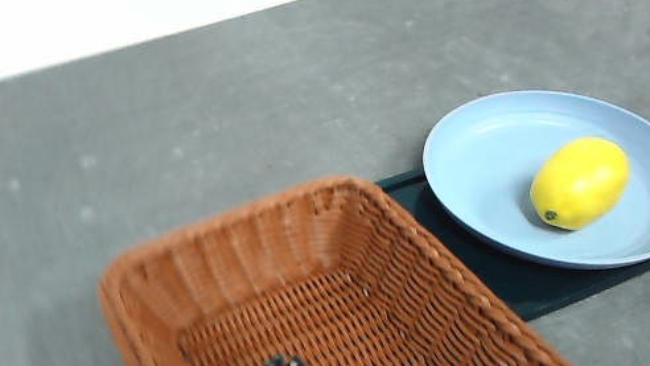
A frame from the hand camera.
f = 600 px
> If the lemon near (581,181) were pushed sideways toward the image's middle, would it go right or left?
A) left
B) right
A
> If the right half of the photo were blacked out, could you still see the lemon?
A) yes
B) no
B
> What sign is the plate near (488,148)'s horizontal offset from centre if rightward counts as positive, negative or positive?
A) negative
B) positive
B
